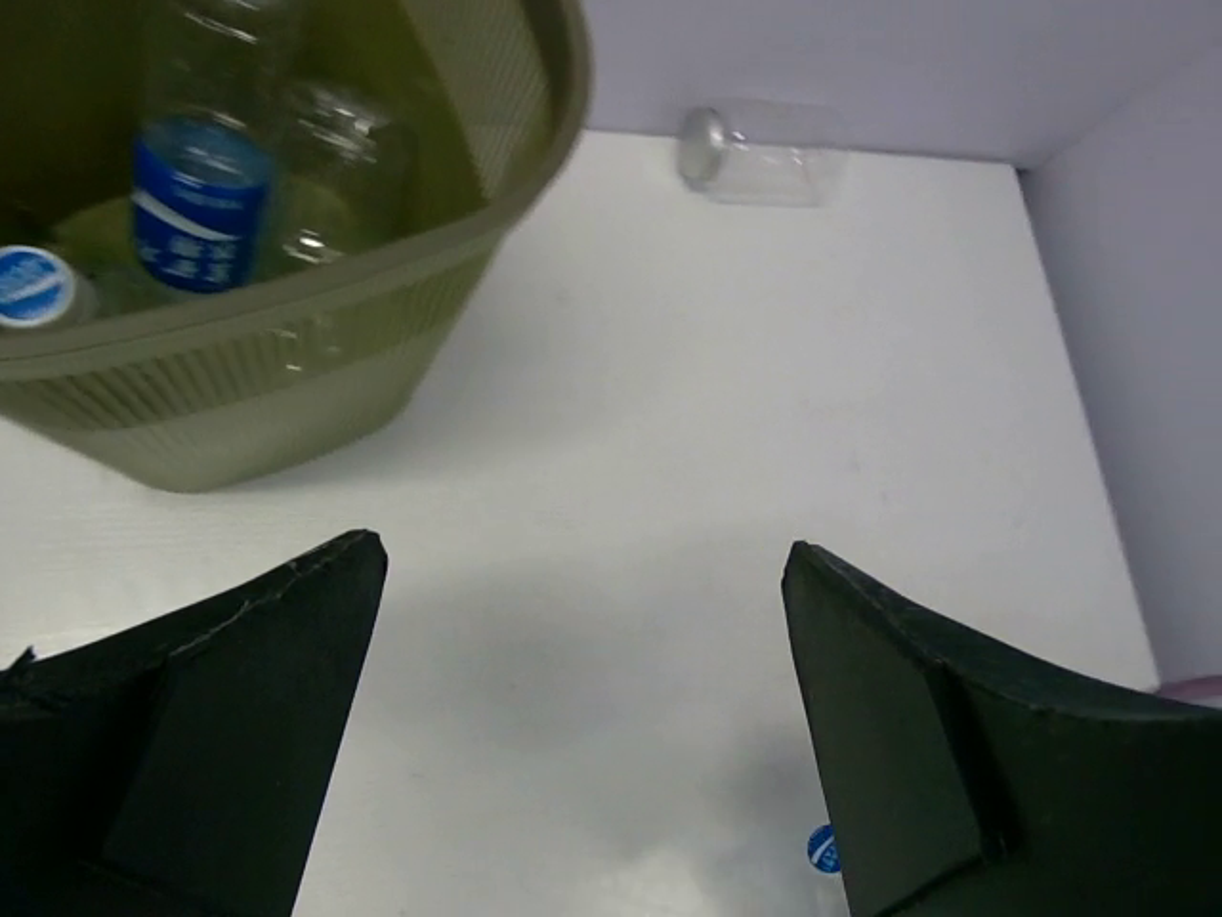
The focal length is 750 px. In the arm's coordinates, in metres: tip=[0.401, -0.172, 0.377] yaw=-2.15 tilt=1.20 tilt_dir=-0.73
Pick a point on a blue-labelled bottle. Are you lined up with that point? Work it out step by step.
Blue-labelled bottle: pixel (218, 52)
Spot straight below the gripper: (406, 643)
Error right in the picture ≈ -0.121 m
Error up in the picture ≈ 0.249 m
Picture right, in the arm's axes = (cos(yaw), sin(yaw)) = (cos(-2.15), sin(-2.15)) = (-0.547, -0.837)
Picture up, in the arm's axes = (-sin(yaw), cos(yaw)) = (0.837, -0.547)
Move = error right × picture right + error up × picture up = -0.121 × (-0.547, -0.837) + 0.249 × (0.837, -0.547) = (0.275, -0.035) m
Goal = tip + move = (0.401, -0.172) + (0.275, -0.035) = (0.676, -0.207) m
Length of the move = √(0.275² + (-0.035)²) = 0.277 m
Lined up (within 0.02 m)? 0.277 ≥ 0.02, so no
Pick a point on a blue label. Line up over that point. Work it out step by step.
Blue label: pixel (197, 228)
Spot straight below the gripper: (406, 643)
Error right in the picture ≈ -0.131 m
Error up in the picture ≈ 0.196 m
Picture right, in the arm's axes = (cos(yaw), sin(yaw)) = (cos(-2.15), sin(-2.15)) = (-0.547, -0.837)
Picture up, in the arm's axes = (-sin(yaw), cos(yaw)) = (0.837, -0.547)
Move = error right × picture right + error up × picture up = -0.131 × (-0.547, -0.837) + 0.196 × (0.837, -0.547) = (0.236, 0.002) m
Goal = tip + move = (0.401, -0.172) + (0.236, 0.002) = (0.637, -0.170) m
Length of the move = √(0.236² + 0.002²) = 0.236 m
Lined up to begin with (within 0.02 m)? 0.236 ≥ 0.02, so no
